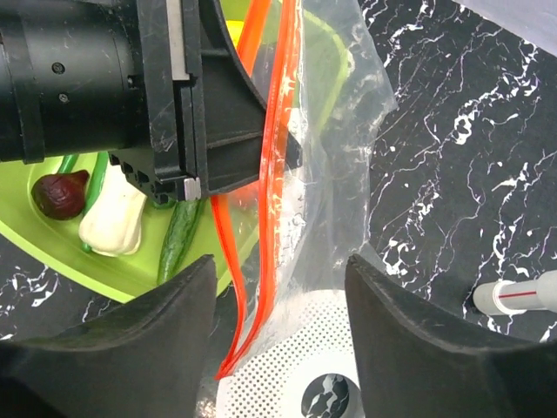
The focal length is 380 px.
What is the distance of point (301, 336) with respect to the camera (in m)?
0.334

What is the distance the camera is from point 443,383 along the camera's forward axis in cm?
5.7

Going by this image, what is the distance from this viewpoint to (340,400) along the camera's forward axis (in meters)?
0.347

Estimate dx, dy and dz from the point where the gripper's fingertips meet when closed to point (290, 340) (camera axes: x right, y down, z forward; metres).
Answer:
(0.016, 0.097, 0.183)

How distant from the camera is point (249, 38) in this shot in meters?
0.188

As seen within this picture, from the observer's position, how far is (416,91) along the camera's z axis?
1.597 ft

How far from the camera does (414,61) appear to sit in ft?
1.641

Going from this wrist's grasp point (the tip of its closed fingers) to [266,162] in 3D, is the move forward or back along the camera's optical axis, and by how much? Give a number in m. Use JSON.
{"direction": "forward", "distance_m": 0.044}

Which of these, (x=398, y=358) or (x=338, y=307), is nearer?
(x=398, y=358)

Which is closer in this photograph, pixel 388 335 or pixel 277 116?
pixel 388 335

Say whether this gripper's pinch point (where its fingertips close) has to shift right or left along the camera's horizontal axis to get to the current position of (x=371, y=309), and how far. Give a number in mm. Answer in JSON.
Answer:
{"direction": "right", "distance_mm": 31}

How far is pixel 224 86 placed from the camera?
0.575 feet

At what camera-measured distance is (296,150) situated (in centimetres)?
20.5

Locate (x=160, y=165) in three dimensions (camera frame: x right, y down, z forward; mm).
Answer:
(-45, -16, 143)

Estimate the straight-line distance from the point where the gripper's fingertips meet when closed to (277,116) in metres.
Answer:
0.075

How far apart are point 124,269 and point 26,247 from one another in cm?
9.2

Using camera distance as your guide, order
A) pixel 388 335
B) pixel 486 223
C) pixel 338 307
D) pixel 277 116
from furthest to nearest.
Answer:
pixel 486 223 → pixel 338 307 → pixel 277 116 → pixel 388 335

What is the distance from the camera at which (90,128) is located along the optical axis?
5.47 inches

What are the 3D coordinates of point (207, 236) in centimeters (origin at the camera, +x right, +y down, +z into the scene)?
(-7.7, 3.0, 41.5)

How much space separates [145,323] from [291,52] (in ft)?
0.461

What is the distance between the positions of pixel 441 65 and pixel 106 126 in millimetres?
484

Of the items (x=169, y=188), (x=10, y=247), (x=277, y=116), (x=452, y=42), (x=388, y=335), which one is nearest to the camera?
(x=388, y=335)

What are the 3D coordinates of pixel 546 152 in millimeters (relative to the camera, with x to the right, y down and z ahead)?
(340, -71, 470)

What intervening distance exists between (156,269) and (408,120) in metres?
0.351

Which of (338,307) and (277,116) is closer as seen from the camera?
(277,116)

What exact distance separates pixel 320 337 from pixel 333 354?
0.018m
